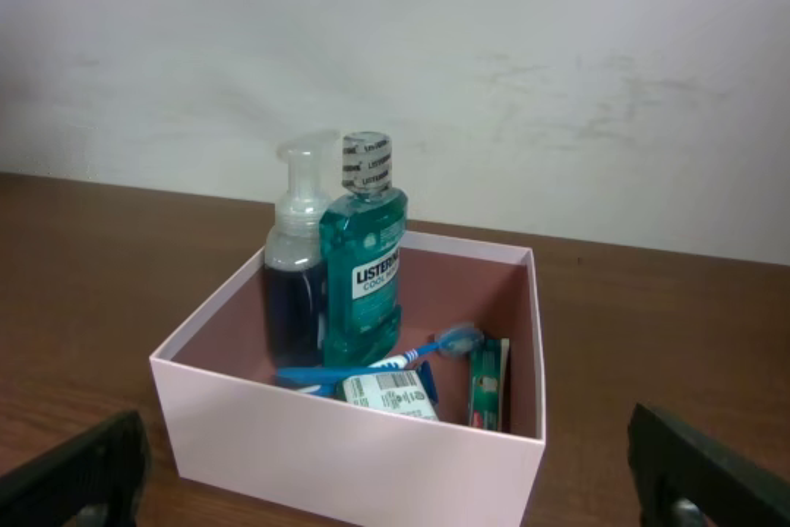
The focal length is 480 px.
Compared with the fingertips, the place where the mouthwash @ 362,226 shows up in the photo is higher.
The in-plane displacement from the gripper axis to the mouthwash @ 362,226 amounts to 1.1 cm left and 3.4 cm down.
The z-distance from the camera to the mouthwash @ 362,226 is 30.4 cm.
